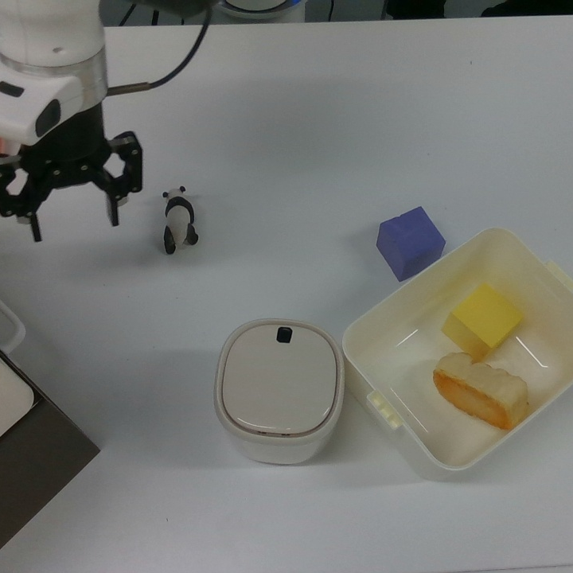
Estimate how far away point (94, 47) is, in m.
0.570
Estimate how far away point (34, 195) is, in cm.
67.5
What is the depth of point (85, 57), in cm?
56.9
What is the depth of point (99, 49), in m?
0.579
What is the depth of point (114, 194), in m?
0.723
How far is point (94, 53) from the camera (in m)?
0.574
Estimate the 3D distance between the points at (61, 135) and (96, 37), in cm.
9.3
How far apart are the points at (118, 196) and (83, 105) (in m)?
0.146
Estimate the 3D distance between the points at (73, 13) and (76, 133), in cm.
11.5
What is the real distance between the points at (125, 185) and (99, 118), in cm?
10.3
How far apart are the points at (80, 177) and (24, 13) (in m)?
0.194
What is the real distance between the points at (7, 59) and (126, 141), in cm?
15.4
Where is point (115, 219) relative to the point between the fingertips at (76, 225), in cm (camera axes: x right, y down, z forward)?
4.1, -0.7, 0.2
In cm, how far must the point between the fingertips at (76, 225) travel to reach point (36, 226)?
4.7
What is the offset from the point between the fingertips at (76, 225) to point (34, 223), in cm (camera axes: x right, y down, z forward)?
-2.8, 0.1, -4.1
